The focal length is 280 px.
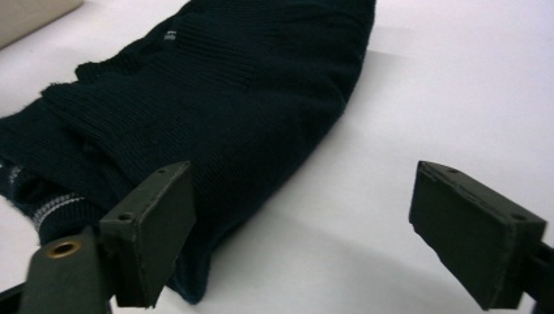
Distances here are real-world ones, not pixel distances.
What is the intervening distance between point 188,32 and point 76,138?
0.326 ft

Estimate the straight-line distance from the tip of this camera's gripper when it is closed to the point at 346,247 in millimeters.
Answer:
47

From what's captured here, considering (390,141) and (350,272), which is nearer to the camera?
(350,272)

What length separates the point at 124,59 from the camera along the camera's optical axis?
19.2 cm

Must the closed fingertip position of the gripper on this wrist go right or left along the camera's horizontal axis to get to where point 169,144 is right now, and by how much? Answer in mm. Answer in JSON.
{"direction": "left", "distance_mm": 55}

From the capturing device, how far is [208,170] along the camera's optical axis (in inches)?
4.48

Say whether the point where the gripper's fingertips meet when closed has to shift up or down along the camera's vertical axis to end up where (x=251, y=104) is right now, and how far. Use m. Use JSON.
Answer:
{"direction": "up", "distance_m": 0.035}

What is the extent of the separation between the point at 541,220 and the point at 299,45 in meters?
0.158

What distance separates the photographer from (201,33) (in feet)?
0.629

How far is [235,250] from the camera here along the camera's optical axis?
0.140 m

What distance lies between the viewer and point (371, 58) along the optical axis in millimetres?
226

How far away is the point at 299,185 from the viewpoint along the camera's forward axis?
160 millimetres

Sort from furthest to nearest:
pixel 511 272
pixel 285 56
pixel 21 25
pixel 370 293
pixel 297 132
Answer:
pixel 21 25 > pixel 285 56 > pixel 297 132 > pixel 370 293 > pixel 511 272

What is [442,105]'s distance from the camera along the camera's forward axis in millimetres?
183

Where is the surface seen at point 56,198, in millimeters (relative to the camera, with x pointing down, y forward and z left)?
(19, 135, 105)

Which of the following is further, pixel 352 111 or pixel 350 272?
pixel 352 111

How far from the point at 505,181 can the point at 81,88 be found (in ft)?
0.742

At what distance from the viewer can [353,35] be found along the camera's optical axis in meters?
0.190

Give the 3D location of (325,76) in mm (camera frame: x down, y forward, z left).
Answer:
(-50, 174, -31)

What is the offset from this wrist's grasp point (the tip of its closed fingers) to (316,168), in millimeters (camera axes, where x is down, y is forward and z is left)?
(-2, 53, -15)

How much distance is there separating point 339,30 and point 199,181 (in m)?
0.144

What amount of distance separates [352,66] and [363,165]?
7.1 centimetres

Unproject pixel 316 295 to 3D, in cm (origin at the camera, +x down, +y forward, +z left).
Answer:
(5.9, 12.2, -1.8)

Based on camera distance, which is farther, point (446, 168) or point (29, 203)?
point (29, 203)

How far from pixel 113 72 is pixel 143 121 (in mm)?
72

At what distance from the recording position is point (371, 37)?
245mm

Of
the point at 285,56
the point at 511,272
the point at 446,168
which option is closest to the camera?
the point at 511,272
